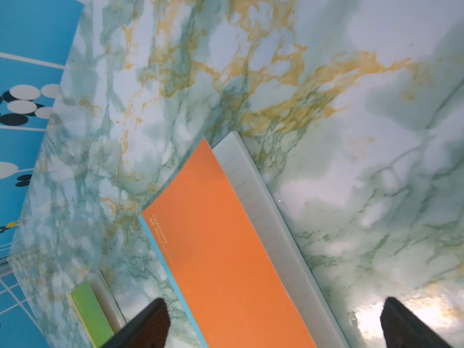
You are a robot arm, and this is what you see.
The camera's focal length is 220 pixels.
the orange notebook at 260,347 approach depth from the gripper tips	4.0 cm
